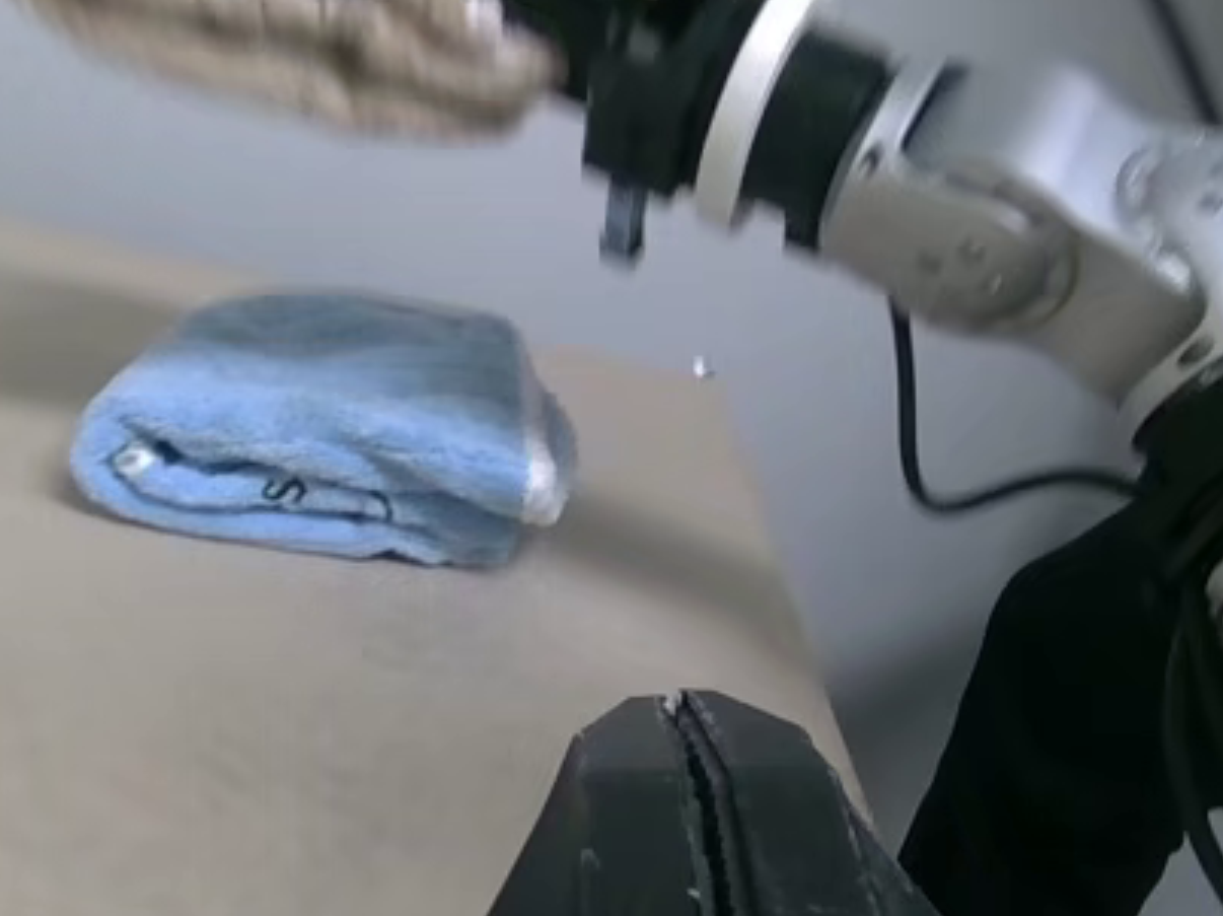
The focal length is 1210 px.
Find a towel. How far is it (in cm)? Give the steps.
Pixel: (324, 424)
Opposite edges: (105, 391), (572, 458)
Size in the image = sqrt((572 - 105)^2 + (458 - 391)^2) = 472 px
True size: about 15.7 cm
Distance from the camera = focal length * true size / size in the image = 1210 * 15.7 / 472 = 40.2 cm
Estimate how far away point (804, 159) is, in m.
0.297
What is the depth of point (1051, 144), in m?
0.278
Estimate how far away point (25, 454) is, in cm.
42.7
